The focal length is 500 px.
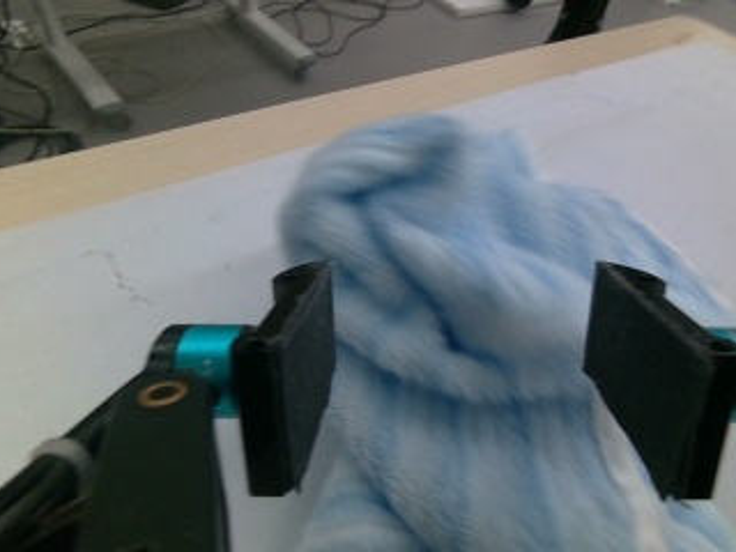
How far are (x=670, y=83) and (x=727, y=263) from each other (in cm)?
20.8

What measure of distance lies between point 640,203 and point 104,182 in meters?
0.287

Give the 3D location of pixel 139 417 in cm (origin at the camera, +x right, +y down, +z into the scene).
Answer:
(-2.8, 1.8, 6.4)

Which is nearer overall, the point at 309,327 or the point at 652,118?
the point at 309,327

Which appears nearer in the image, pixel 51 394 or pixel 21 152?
pixel 51 394

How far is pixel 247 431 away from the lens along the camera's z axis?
0.248ft

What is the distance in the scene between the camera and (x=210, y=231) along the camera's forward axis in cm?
23.7

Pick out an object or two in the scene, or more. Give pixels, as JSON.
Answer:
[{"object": "towel", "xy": [468, 346]}]

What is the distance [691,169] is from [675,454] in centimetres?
29.9

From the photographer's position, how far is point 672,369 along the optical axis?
7.2 cm

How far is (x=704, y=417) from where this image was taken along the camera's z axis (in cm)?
6.6

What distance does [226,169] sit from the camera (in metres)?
0.271

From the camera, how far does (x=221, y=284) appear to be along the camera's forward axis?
0.217 meters

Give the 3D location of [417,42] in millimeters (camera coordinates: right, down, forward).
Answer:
(182, -847, 1787)

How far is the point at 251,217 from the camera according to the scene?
24.5cm

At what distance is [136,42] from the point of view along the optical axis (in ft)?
5.296

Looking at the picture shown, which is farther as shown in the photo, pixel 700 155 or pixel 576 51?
pixel 576 51

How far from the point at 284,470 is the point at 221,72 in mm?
1646
